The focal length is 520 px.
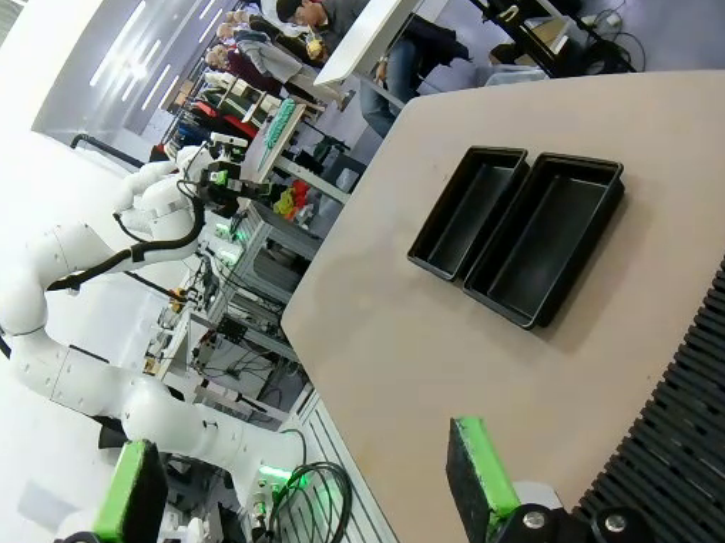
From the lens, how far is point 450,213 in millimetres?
724

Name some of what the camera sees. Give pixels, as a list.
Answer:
- trays (476, 213)

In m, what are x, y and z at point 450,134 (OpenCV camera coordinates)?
(0.156, -0.241, 0.876)

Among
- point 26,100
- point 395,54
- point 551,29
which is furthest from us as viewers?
point 26,100

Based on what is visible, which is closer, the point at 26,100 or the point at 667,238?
the point at 667,238

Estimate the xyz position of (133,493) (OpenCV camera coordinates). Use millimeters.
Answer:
(-51, 50, 100)

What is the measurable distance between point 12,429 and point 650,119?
4.046 metres

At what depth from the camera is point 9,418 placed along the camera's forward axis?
10.145 feet

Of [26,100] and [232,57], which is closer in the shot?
[26,100]

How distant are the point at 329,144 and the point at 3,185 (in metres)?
2.982

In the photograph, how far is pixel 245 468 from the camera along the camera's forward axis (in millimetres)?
991

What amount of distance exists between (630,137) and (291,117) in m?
2.141

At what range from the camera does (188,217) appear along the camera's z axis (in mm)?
1028

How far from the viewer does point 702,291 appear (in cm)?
34.7

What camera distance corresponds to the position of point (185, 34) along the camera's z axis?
6528 millimetres

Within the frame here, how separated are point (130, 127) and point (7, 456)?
5216 mm

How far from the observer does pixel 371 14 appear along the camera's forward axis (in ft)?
7.060

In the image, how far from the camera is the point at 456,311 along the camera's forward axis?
2.035 ft
